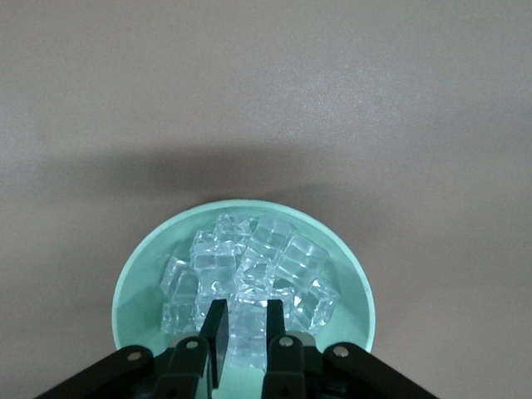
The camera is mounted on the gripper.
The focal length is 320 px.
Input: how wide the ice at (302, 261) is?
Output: It's about 2.4 centimeters across.
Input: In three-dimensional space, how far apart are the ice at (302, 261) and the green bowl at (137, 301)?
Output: Close to 9.6 centimeters.
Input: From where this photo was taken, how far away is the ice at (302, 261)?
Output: I'd say 19.0 centimeters.
